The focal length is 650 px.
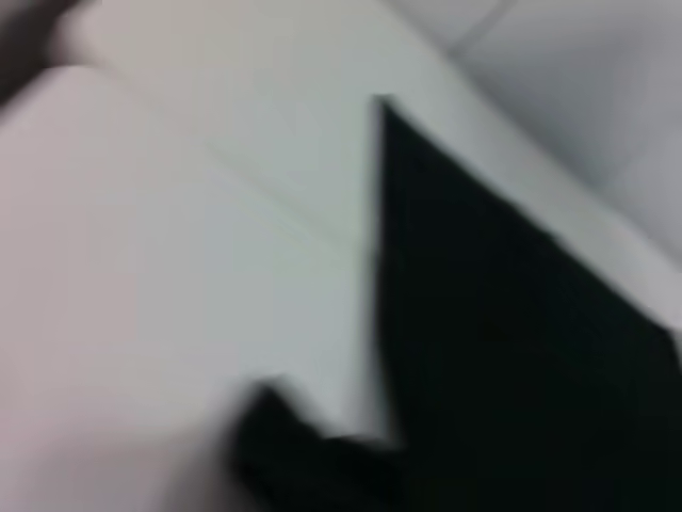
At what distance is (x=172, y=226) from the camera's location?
325mm

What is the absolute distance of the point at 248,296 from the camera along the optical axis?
33.0 centimetres

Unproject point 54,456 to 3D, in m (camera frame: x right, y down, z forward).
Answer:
(-0.092, 0.064, 0.216)

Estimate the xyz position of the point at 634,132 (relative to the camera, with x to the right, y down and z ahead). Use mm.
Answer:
(473, -200, 1032)

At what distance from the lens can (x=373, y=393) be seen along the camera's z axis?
349mm

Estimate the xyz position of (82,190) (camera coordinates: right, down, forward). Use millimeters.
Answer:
(-115, -32, 301)

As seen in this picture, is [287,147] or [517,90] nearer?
[287,147]

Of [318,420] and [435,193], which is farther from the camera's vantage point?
[435,193]

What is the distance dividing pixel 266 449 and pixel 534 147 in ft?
2.784

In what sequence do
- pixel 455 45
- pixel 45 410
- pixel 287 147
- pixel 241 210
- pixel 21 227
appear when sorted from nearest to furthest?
pixel 45 410, pixel 21 227, pixel 241 210, pixel 287 147, pixel 455 45

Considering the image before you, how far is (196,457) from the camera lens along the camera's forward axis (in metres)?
0.253

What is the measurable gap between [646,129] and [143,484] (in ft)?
3.319

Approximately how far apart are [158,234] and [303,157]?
0.175 m

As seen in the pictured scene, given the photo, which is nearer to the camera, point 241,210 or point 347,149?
point 241,210

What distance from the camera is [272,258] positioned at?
363 mm

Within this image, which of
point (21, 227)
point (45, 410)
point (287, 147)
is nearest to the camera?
point (45, 410)

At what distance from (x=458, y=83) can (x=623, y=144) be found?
0.312 meters

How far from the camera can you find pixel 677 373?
680mm

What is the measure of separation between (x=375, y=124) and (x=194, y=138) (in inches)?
10.02

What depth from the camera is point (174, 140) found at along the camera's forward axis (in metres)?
0.374

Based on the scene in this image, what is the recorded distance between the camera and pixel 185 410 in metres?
0.262

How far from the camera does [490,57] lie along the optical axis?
0.977m

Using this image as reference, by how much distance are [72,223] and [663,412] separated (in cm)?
53.0
